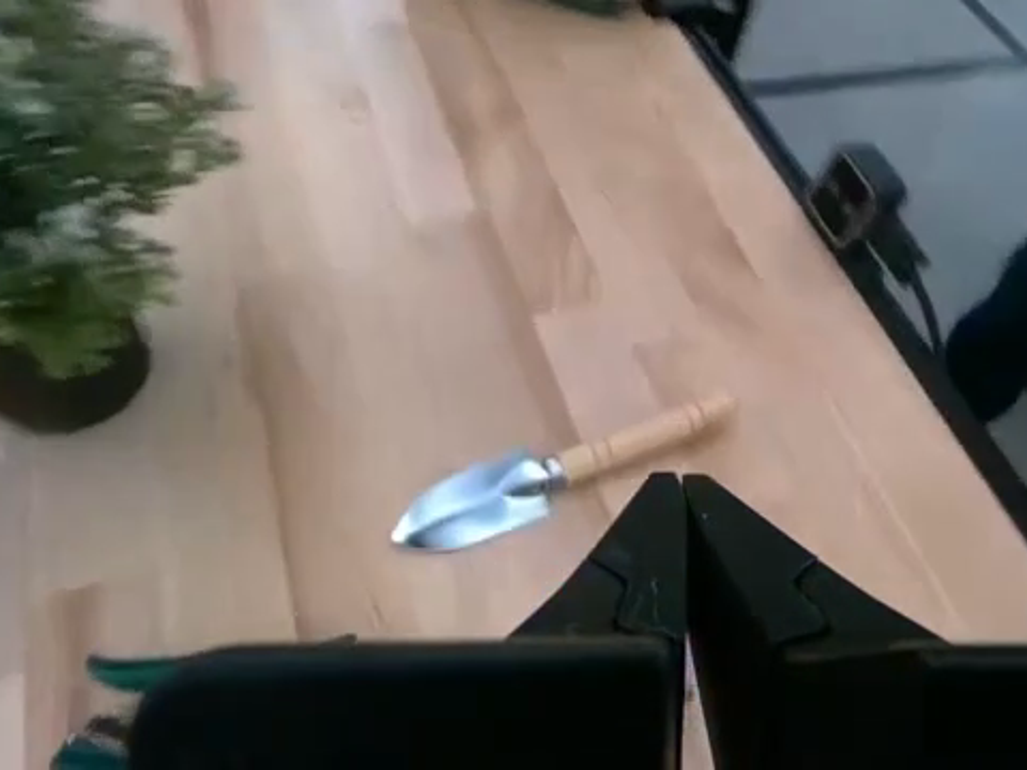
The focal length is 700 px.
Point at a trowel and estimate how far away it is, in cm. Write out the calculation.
Pixel: (482, 503)
Edge pixels: (392, 534), (729, 414)
Apparent size = √((729 − 392)² + (534 − 414)²) = 358 px
Real size ≈ 16.7 cm
Distance = focal length × real size ÷ apparent size = 700 × 16.7 ÷ 358 = 32.7 cm
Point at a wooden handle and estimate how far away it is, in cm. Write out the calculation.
Pixel: (593, 458)
Edge pixels: (565, 469), (735, 405)
Apparent size = √((735 − 565)² + (469 − 405)²) = 182 px
Real size ≈ 9.1 cm
Distance = focal length × real size ÷ apparent size = 700 × 9.1 ÷ 182 = 35.0 cm
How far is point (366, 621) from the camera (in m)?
0.283
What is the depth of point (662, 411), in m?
0.356
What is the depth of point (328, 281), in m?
0.365
